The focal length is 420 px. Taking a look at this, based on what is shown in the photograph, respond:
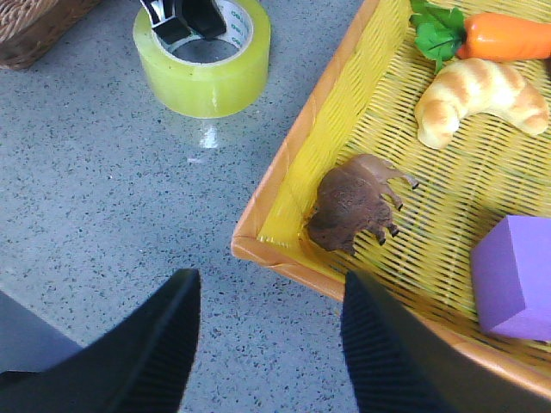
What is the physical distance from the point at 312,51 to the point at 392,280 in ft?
0.747

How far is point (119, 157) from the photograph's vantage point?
1.126ft

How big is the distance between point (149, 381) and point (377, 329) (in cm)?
4.5

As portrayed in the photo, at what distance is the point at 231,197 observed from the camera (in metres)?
0.334

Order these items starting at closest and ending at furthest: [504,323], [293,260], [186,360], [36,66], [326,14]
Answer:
[186,360] → [293,260] → [504,323] → [36,66] → [326,14]

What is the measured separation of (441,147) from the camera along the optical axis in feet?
1.143

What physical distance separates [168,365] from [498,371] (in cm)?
19.0

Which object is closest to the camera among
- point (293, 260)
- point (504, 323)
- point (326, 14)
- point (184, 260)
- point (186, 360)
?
point (186, 360)

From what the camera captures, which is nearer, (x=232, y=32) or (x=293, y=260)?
(x=293, y=260)

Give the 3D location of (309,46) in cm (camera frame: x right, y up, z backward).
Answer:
(3.5, 14.3, -40.6)

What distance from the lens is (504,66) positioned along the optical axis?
35.3 centimetres

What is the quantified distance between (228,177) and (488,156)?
0.707ft

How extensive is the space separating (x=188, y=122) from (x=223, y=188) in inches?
2.74

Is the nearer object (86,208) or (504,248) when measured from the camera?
(504,248)

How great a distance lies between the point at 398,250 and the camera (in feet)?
1.015

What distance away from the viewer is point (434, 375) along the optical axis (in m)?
0.068

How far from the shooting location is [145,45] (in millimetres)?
331

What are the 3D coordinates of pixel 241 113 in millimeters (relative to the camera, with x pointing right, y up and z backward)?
(-27, 73, -370)

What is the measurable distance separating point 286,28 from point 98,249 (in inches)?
10.48

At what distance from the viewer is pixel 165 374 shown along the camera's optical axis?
0.084 meters

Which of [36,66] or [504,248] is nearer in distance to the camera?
[504,248]

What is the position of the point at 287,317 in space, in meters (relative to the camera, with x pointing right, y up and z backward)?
(0.010, -0.084, -0.295)

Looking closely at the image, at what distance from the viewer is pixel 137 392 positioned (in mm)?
65
